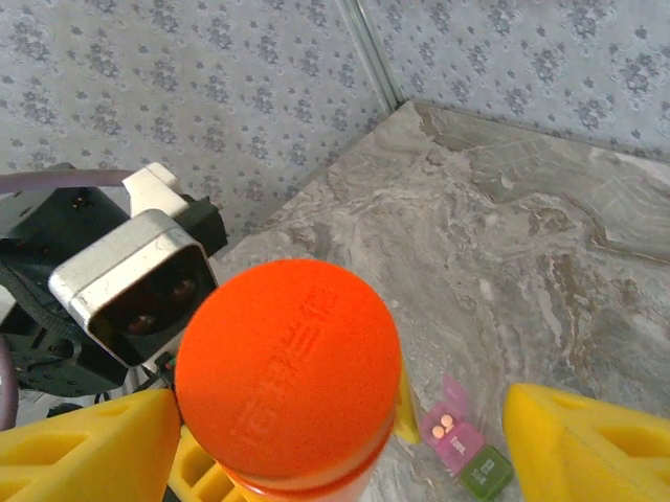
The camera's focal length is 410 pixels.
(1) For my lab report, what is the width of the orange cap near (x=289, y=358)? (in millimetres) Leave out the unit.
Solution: 45
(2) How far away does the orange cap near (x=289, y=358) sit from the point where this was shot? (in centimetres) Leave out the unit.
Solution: 8.3
